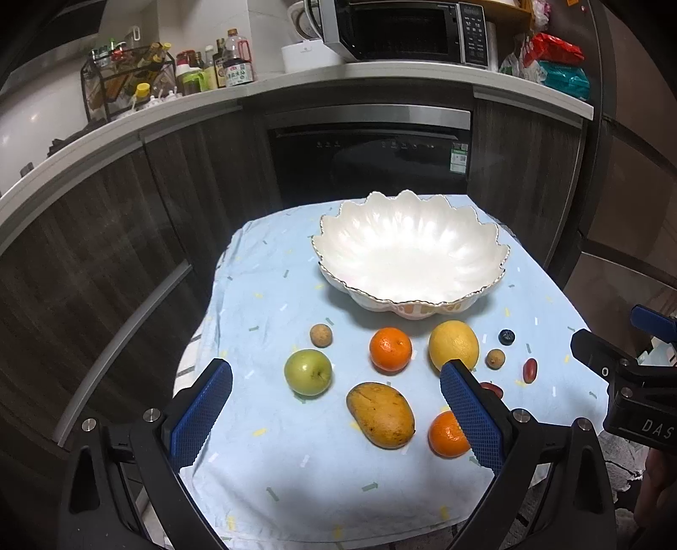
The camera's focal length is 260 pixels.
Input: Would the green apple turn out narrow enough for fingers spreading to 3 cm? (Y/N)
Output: N
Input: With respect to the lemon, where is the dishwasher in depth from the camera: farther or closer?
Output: farther
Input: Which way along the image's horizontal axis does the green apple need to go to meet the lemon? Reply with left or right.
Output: right
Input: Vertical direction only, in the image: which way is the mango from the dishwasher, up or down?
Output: down
